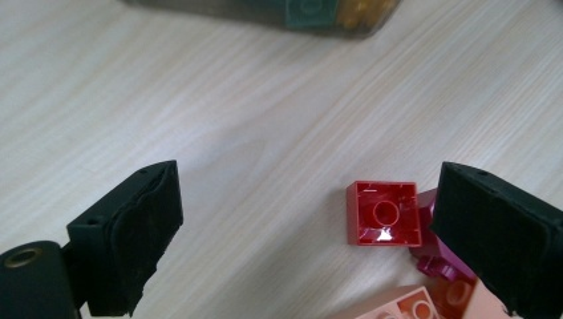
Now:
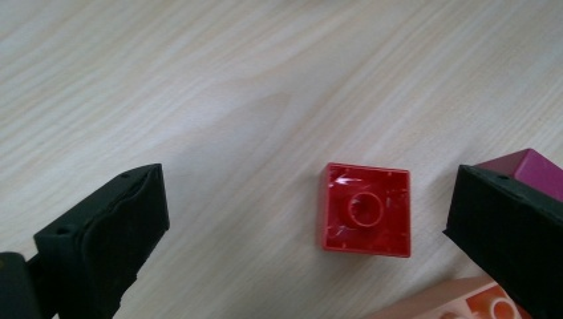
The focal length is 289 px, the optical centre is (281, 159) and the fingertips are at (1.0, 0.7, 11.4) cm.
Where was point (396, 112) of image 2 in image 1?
[352, 153]
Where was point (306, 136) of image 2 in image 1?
[279, 174]
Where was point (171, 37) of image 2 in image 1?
[172, 95]
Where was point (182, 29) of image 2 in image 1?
[180, 88]
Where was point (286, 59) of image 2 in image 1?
[263, 110]
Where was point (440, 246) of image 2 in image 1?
[386, 260]
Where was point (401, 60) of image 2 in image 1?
[357, 109]
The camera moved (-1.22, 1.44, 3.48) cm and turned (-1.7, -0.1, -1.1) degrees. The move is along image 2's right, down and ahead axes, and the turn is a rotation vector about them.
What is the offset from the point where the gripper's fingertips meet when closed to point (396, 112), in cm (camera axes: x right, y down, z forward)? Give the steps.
Same point in image 1: (352, 153)
Lens distortion: small
Corrected for the turn = (352, 153) rotated by (1.7, 0.1, 1.1) degrees = (353, 146)
Shift in x = 353 - 396 = -43 px
Pixels from centre = 353 - 281 = 72 px
Depth = (focal length * move right - pixels from centre * move ahead) / shift = (289 * (-1.22) - 72 * 3.48) / (-43) = (-352.58 - 250.56) / (-43) = -603.14 / (-43) = 14.0 cm
Right of the camera = (x - centre x) * depth / focal length = (396 - 281) * 14.0 / 289 = 5.6 cm
Down from the camera = (y - centre y) * depth / focal length = (112 - 159) * 14.0 / 289 = -2.3 cm
Offset = (right, down, depth) - fingertips = (5.6, -2.3, 14.0) - (1.0, 0.7, 11.4) = (4.6, -3.0, 2.6) cm
Would the fingertips close on that exact spot? no
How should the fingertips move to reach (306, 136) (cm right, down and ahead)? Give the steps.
Same point in image 1: (279, 174)
Lens distortion: small
Corrected for the turn = (279, 174) rotated by (1.7, 0.1, 1.1) degrees = (279, 165)
Shift in y = 165 - 136 = 29 px
Pixels from centre = 165 - 159 = 6 px
Depth = (focal length * move down - pixels from centre * move ahead) / shift = (289 * 1.44 - 6 * 3.48) / 29 = (416.16 - 20.88) / 29 = 395.28 / 29 = 13.6 cm
Right of the camera = (x - centre x) * depth / focal length = (306 - 281) * 13.6 / 289 = 1.2 cm
Down from the camera = (y - centre y) * depth / focal length = (136 - 159) * 13.6 / 289 = -1.1 cm
Offset = (right, down, depth) - fingertips = (1.2, -1.1, 13.6) - (1.0, 0.7, 11.4) = (0.2, -1.8, 2.2) cm
Would the fingertips close on that exact spot? no
